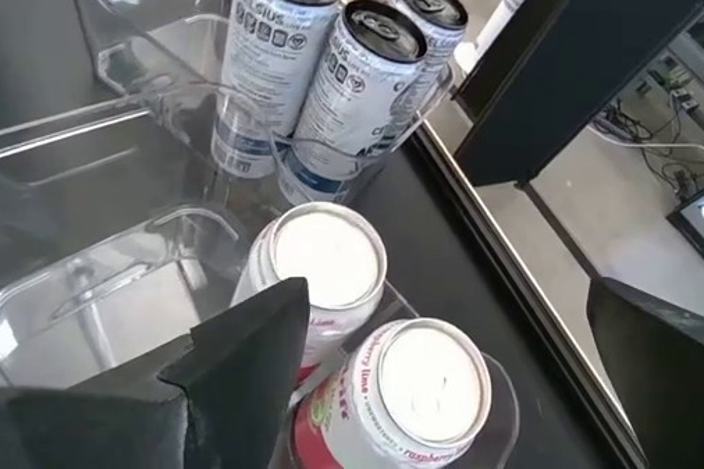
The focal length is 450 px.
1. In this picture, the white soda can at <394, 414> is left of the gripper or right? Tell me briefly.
Left, that's it.
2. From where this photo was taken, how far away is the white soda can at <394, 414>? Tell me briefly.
Looks like 178 mm.
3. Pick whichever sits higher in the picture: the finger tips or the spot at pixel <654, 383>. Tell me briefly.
In the picture, the finger tips appear higher than the spot at pixel <654, 383>.
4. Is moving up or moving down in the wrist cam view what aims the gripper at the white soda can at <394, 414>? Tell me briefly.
Camera frame says down.
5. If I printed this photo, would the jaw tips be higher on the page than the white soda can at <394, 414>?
Yes.
